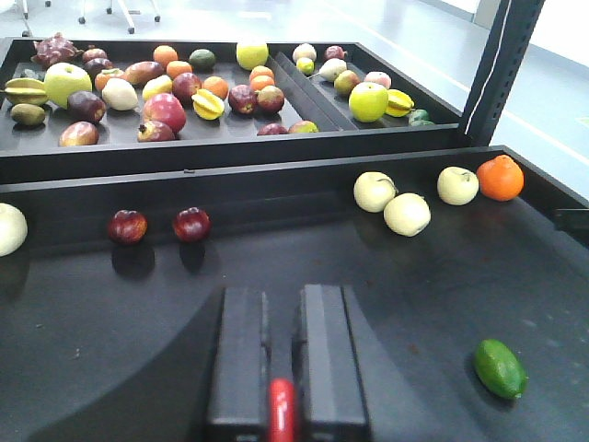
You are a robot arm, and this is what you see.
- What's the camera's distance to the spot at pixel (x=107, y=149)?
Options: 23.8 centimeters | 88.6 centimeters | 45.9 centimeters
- 88.6 centimeters
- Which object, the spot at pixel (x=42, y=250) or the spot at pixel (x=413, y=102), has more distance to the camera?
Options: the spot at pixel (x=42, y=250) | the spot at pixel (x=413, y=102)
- the spot at pixel (x=413, y=102)
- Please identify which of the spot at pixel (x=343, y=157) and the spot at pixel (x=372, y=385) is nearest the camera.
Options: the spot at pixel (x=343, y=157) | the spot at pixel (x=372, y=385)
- the spot at pixel (x=372, y=385)
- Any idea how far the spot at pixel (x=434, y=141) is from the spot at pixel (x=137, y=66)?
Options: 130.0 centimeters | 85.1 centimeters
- 85.1 centimeters
